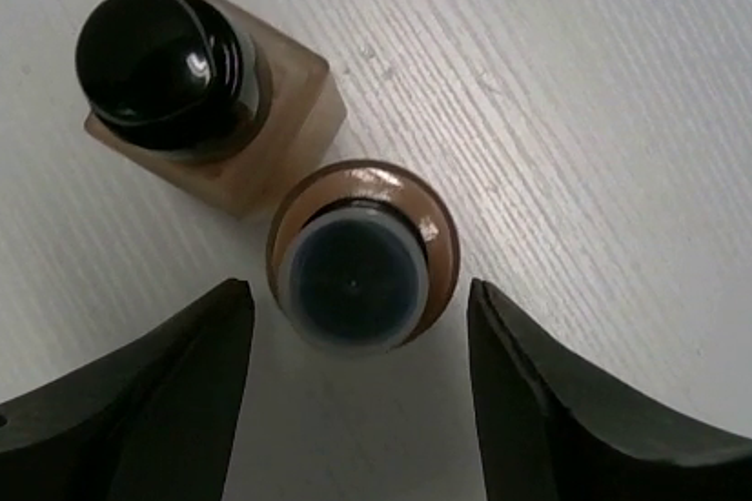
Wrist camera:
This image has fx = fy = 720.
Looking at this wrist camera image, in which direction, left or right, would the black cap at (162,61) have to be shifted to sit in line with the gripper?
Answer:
right
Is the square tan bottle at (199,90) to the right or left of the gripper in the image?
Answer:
left
